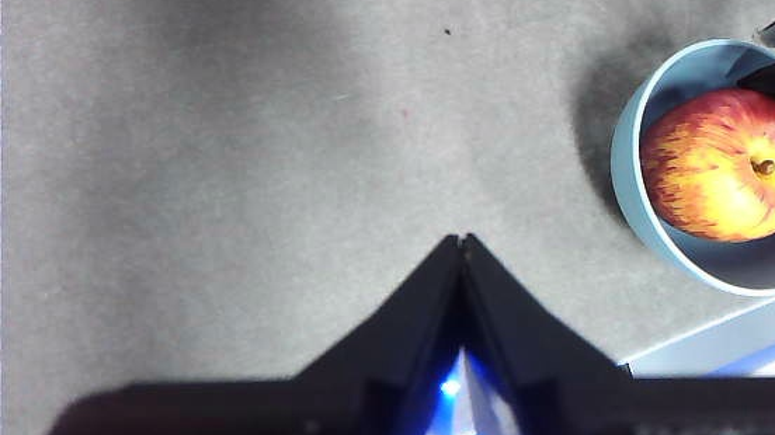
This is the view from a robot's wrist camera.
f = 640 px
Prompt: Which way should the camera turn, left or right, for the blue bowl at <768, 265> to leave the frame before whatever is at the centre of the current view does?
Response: left

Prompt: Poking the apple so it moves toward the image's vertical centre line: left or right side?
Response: right

